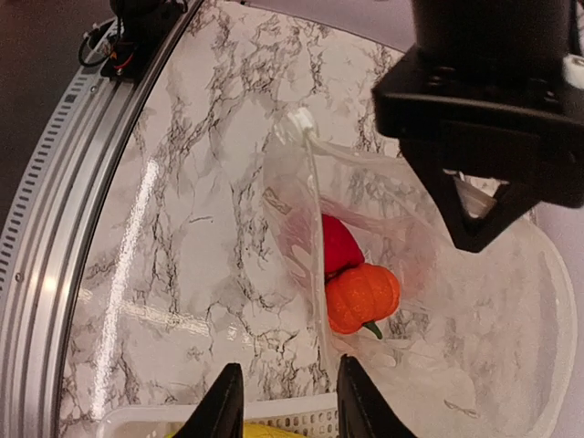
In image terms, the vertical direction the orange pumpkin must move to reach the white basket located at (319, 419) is down.
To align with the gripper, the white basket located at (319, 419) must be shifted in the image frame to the left.
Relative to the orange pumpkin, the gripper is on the left.
